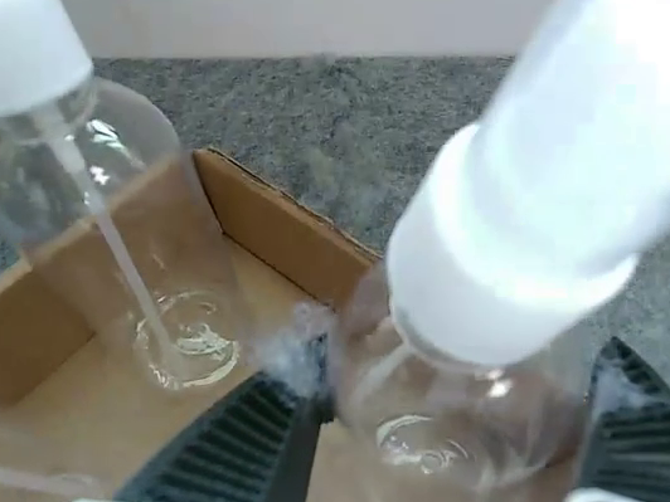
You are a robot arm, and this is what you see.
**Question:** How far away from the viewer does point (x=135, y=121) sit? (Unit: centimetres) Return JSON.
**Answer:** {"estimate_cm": 11.8}

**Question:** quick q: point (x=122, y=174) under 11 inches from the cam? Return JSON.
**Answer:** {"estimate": true}

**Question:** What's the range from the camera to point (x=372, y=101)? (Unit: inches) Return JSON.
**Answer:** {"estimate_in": 9.5}

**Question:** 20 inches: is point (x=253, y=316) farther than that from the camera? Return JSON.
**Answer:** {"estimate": false}

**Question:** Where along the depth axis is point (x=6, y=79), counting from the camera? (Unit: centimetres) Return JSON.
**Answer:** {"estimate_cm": 9.2}

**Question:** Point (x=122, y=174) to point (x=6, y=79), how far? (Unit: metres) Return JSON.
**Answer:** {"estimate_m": 0.028}

